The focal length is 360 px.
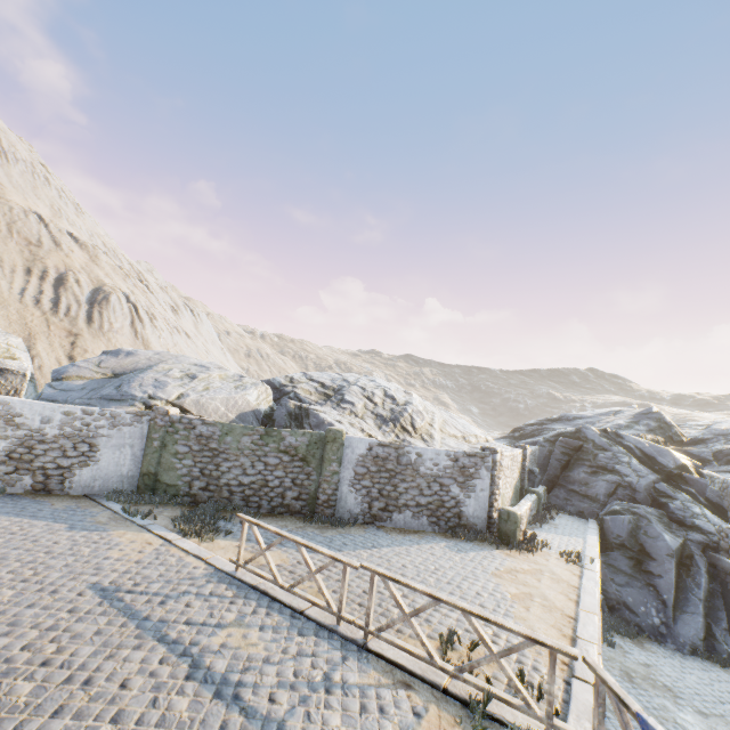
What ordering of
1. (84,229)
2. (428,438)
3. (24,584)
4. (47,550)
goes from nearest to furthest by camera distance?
(24,584) < (47,550) < (428,438) < (84,229)

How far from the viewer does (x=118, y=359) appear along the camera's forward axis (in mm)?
18625

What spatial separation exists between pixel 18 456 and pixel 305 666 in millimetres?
12270

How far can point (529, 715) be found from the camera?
500 centimetres

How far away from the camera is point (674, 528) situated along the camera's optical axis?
15.9 m

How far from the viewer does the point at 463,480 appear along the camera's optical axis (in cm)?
1341

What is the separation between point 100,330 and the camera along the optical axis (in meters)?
35.4

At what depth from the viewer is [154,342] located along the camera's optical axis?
132ft

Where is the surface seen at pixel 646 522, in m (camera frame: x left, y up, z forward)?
(-12.29, -6.91, 15.96)

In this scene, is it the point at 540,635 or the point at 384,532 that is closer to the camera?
the point at 540,635

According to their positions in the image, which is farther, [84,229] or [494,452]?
[84,229]

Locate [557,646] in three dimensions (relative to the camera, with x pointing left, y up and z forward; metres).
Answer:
(-2.62, -3.84, 4.98)

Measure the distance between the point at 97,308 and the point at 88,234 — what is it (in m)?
32.1

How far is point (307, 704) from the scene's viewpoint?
4.99 meters

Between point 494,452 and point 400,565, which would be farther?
point 494,452

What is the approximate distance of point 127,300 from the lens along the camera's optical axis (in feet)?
139

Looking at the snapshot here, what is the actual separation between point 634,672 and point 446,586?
864 cm

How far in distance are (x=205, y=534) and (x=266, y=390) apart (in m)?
8.99

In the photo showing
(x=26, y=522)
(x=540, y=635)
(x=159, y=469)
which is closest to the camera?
(x=540, y=635)

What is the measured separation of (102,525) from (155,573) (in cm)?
351

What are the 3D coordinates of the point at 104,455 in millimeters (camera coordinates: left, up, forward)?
(9060, -3152, 12688)

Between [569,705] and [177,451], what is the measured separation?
12.5m

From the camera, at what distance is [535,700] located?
556cm
